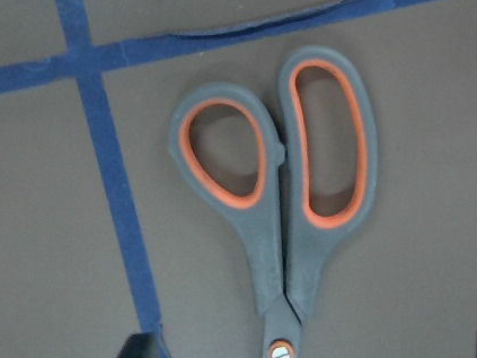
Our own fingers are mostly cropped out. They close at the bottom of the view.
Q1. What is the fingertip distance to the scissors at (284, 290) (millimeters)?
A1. 50 mm.

